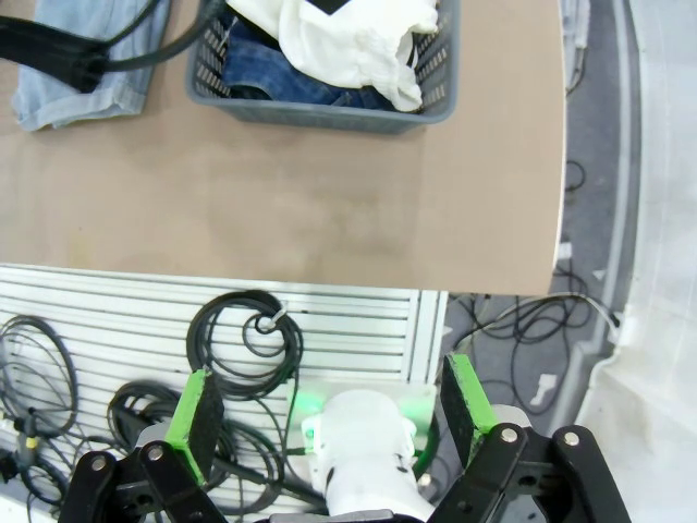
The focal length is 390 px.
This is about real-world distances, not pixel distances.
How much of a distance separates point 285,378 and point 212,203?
1.003 ft

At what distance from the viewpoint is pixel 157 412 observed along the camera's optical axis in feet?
1.91

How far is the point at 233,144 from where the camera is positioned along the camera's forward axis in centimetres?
41.2

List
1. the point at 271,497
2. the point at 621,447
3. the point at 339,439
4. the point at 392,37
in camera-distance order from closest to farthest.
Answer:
the point at 392,37, the point at 339,439, the point at 271,497, the point at 621,447

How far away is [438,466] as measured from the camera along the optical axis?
60.45 inches

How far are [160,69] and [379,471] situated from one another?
0.54 m

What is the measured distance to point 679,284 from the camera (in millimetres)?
1076

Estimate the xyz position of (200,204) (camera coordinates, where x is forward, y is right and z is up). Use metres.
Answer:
(0.421, -0.164, 0.074)

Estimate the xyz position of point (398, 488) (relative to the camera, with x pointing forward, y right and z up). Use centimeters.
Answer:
(39.8, 5.6, -24.5)

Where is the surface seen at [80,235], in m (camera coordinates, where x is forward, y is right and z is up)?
(0.415, -0.333, 0.043)

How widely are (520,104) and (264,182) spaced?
1.041ft

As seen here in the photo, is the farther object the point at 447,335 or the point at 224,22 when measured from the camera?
the point at 447,335

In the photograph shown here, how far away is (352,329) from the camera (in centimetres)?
60.3

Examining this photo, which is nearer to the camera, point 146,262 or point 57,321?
point 146,262

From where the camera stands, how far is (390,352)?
616 mm

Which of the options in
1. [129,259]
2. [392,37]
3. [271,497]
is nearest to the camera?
[392,37]

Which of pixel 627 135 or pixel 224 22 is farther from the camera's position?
pixel 627 135

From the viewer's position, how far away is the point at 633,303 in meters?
1.32

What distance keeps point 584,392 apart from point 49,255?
1.84m

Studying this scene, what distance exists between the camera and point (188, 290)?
1.899 ft

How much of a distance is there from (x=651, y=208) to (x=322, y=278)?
1.49 metres

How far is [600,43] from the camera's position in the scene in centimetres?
124.6

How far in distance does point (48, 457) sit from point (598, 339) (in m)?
1.92
